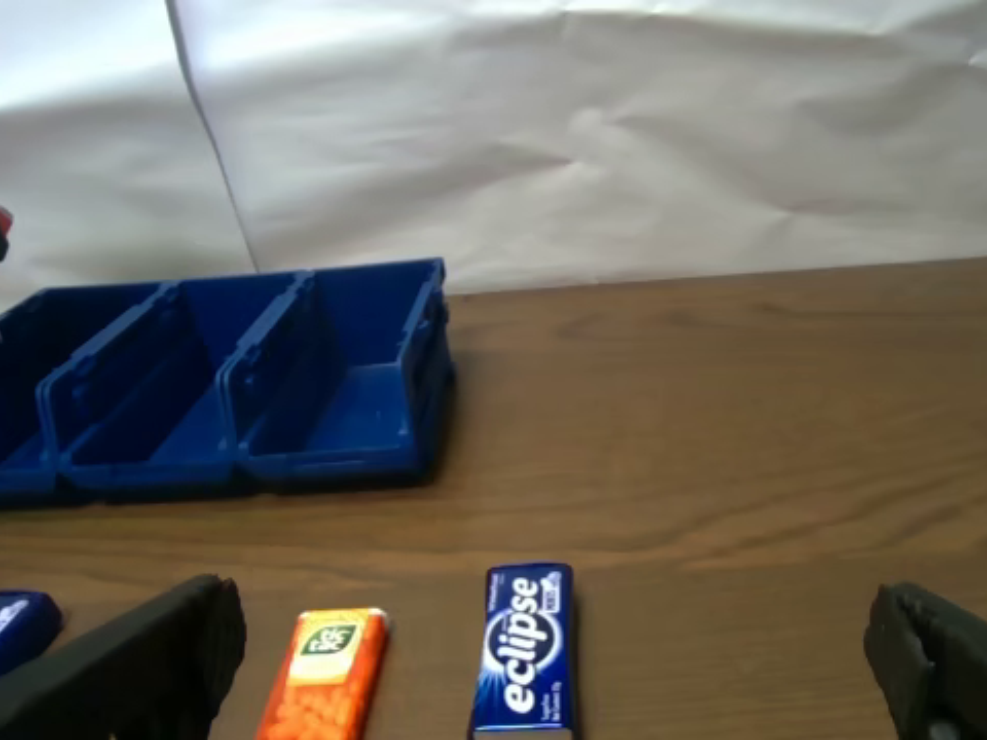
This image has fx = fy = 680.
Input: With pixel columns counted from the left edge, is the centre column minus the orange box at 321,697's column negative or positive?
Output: Positive
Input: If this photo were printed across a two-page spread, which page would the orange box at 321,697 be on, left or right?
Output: Left
